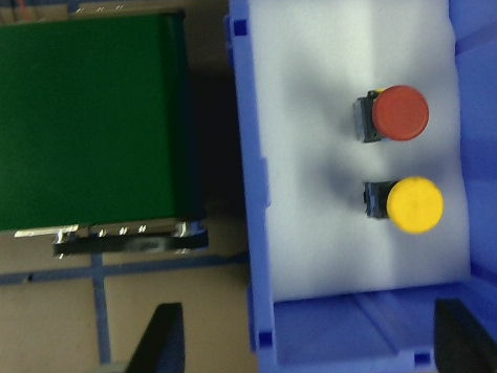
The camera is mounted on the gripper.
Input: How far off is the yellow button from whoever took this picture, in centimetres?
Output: 32.4 centimetres or so.
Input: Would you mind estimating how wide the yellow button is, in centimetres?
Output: About 3.8 centimetres, judging by the image.
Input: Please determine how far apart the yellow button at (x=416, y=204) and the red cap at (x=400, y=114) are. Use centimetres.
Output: Looks like 6.1 centimetres.
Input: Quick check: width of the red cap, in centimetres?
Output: Around 3.7 centimetres, I'd say.
